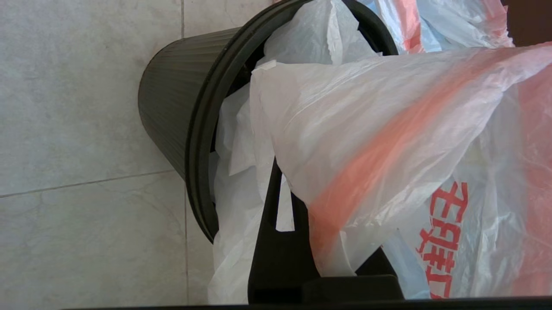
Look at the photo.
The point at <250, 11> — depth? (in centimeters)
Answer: 46.1 cm.
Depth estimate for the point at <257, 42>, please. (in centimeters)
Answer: 17.8 cm.
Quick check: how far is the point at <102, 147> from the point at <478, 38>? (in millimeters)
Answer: 519 mm.
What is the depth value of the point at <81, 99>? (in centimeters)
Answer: 35.0 cm.
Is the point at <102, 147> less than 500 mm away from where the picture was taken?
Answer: Yes.
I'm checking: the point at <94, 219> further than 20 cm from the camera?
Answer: Yes.
